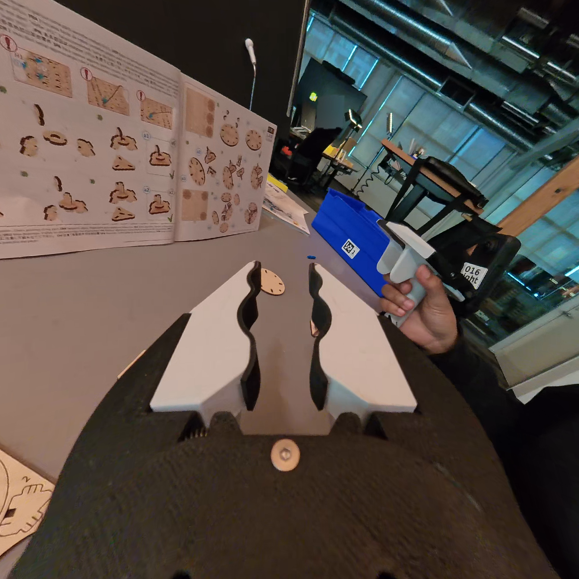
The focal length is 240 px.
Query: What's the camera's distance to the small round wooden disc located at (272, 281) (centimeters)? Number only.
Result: 35.4
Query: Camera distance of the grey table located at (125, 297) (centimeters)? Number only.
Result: 21.4
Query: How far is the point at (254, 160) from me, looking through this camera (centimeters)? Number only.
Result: 37.2
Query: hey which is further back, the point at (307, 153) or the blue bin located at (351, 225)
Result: point at (307, 153)
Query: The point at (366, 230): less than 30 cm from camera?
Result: No
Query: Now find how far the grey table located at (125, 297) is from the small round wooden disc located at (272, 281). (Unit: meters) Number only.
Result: 0.185
